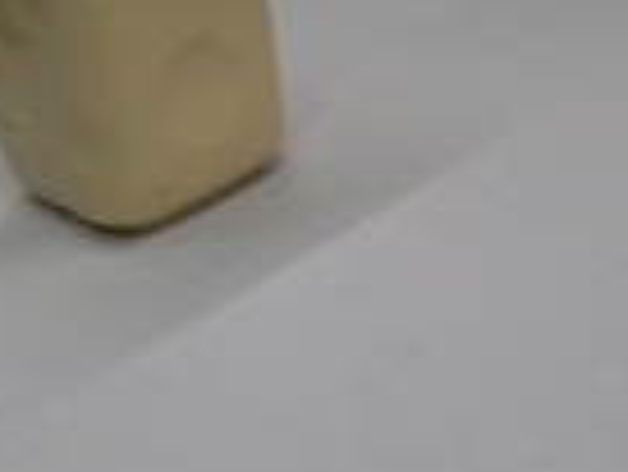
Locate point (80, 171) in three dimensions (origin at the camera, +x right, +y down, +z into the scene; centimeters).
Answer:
(-7.5, -2.0, 31.8)

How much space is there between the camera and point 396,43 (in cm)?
45.6

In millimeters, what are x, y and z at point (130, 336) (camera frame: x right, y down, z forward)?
(-52, 29, 280)

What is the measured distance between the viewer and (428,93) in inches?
15.95

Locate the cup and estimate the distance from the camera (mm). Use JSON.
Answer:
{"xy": [116, 25], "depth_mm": 291}

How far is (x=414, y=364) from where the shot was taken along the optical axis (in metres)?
0.26

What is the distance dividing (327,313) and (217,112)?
84mm

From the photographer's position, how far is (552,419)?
23.4 centimetres

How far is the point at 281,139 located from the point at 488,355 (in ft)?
0.41

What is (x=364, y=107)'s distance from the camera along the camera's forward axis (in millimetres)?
400

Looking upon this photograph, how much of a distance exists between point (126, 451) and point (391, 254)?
0.349ft

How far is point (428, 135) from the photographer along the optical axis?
0.37m

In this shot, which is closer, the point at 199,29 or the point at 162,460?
the point at 162,460

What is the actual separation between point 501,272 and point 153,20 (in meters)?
0.12

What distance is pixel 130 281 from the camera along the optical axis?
1.004ft

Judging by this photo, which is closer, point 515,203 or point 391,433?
point 391,433

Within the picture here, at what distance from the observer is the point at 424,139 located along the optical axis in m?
0.37
